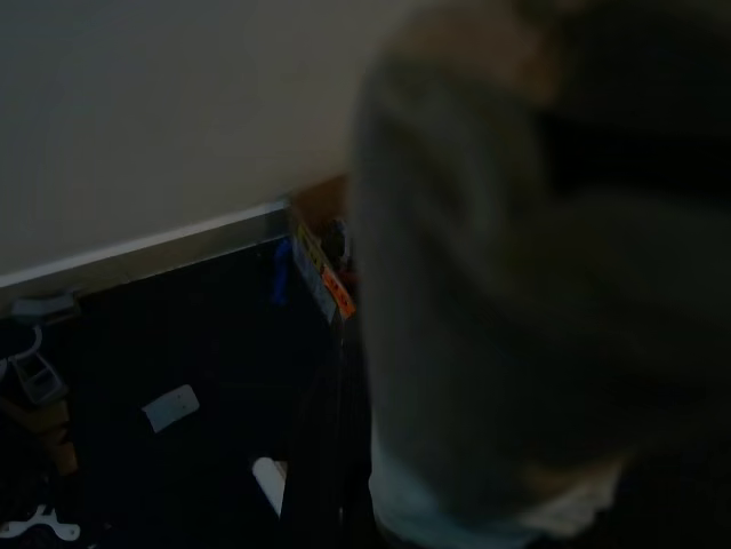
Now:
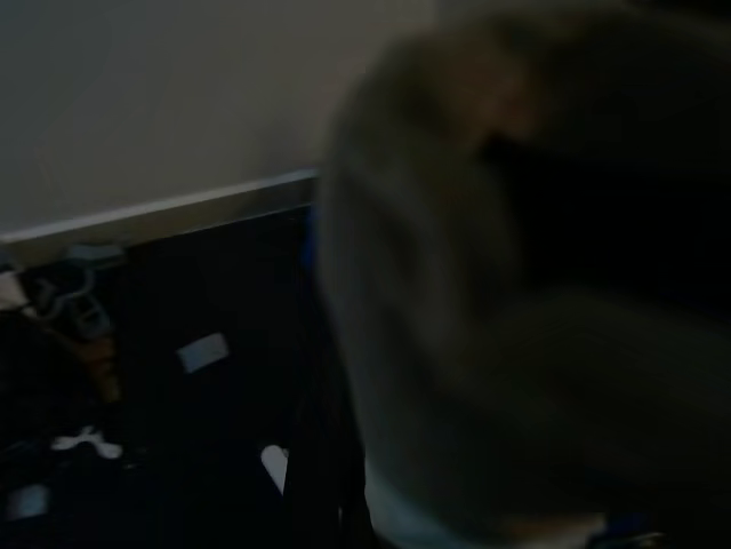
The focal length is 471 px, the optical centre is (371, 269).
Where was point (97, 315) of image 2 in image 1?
[48, 376]
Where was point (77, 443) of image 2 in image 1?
[28, 526]
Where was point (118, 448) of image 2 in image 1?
[77, 529]
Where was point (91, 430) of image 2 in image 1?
[45, 510]
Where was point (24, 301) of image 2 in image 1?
out of view
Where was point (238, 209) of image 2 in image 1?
[201, 249]
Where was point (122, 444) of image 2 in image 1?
[82, 524]
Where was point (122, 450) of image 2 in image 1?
[82, 530]
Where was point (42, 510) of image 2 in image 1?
out of view
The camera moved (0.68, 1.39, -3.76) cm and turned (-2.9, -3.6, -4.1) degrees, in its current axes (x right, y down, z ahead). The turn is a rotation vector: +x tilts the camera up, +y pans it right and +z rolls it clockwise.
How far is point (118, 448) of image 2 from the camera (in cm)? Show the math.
Same point in image 1: (77, 529)
Lens distortion: small
Corrected for the turn = (77, 529) rotated by (2.9, 3.6, 4.1) degrees = (107, 471)
Disparity in y = 471 - 448 = 23 px
Pixels from centre = 471 - 269 = 202 px
Depth = (focal length * move down - pixels from centre * move ahead) / disparity = (471 * 1.39 - 202 * (-3.76)) / 23 = (654.69 - (-759.52)) / 23 = 1414.21 / 23 = 61.5 cm
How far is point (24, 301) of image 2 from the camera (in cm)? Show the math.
Same point in image 1: out of view, so can't triangulate
Estimated depth ≈ 65.7 cm
